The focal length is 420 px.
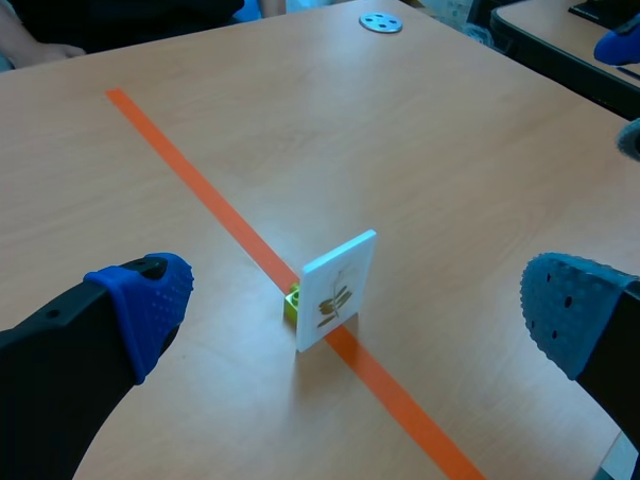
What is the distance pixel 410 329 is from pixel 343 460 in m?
0.115

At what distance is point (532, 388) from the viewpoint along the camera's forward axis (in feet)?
1.026

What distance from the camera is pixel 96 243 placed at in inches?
13.88

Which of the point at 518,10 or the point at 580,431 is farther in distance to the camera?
the point at 518,10

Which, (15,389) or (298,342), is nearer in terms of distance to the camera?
(15,389)

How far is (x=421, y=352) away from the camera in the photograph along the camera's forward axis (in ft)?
1.057

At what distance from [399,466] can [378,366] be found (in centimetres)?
6.9

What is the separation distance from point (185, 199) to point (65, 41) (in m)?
0.590

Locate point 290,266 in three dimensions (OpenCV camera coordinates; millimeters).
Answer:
(-26, 23, 361)

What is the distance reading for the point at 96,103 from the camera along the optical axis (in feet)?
1.572

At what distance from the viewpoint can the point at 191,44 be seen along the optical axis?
594mm

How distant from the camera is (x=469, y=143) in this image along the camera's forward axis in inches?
20.38

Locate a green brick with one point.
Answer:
(293, 300)

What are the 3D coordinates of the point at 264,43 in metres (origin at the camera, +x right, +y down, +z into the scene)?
(-0.081, -0.291, 0.623)

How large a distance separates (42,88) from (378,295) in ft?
1.478

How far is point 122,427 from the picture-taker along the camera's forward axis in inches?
10.32

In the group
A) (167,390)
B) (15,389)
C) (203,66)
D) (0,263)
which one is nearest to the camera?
(15,389)

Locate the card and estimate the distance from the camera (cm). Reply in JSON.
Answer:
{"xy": [339, 290], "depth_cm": 29.4}

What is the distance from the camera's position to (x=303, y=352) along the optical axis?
1.020 feet
